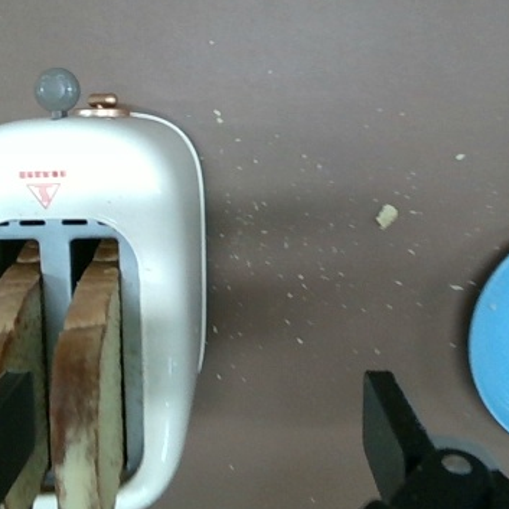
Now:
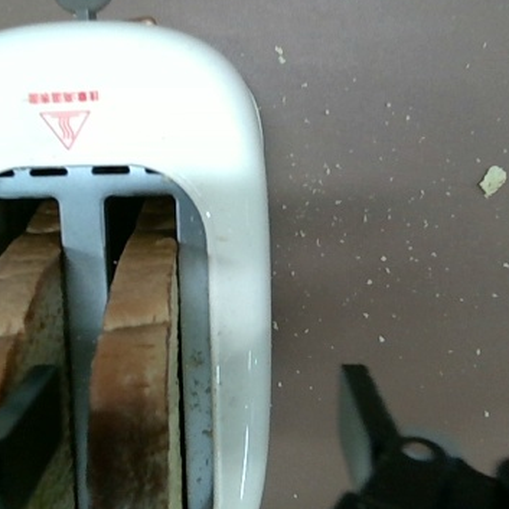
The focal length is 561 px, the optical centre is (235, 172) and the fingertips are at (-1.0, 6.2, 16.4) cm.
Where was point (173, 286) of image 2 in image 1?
[113, 301]
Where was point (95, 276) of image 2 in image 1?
[64, 292]
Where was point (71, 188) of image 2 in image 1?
[47, 233]
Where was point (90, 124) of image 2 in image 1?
[60, 192]
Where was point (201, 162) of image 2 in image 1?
[135, 218]
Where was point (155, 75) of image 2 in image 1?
[104, 159]
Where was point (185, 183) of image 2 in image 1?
[124, 232]
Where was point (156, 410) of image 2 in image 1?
[91, 376]
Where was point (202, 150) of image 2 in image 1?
[136, 210]
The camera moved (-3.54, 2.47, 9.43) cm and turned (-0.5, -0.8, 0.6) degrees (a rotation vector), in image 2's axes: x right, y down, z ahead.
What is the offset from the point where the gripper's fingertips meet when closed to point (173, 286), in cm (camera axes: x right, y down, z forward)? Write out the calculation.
Match in image 1: (113, 301)
Lens distortion: small
Corrected for the turn = (113, 301) rotated by (0.5, 0.8, -0.6) degrees = (123, 297)
Shift in x = 123 − 173 = -50 px
Pixels from centre = 123 − 235 = -112 px
Depth = (focal length × move right − pixels from centre × move ahead) ÷ shift = (561 × (-3.54) − (-112) × 9.43) ÷ (-50) = (-1985.94 − (-1056.16)) ÷ (-50) = -929.78 ÷ (-50) = 18.6 cm
Right of the camera = (x − centre x) × depth ÷ focal length = (173 − 235) × 18.6 ÷ 561 = -2.1 cm
Down from the camera = (y − centre y) × depth ÷ focal length = (286 − 172) × 18.6 ÷ 561 = 3.8 cm
Offset = (right, down, depth) − fingertips = (-2.1, 3.8, 18.6) − (-1.0, 6.2, 16.4) = (-1.1, -2.4, 2.2) cm
Would closing now pinch that exact spot? no
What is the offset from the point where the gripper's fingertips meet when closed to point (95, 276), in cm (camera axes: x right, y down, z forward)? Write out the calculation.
Match in image 1: (64, 292)
Lens distortion: small, but the point shifts too little to triangulate reliably
Estimated depth ≈ 20.0 cm
Right of the camera = (x − centre x) × depth ÷ focal length = (95 − 235) × 20.0 ÷ 561 = -5.0 cm
Down from the camera = (y − centre y) × depth ÷ focal length = (276 − 172) × 20.0 ÷ 561 = 3.7 cm
Offset = (right, down, depth) − fingertips = (-5.0, 3.7, 20.0) − (-1.0, 6.2, 16.4) = (-4.0, -2.5, 3.6) cm
Would closing now pinch that exact spot? no
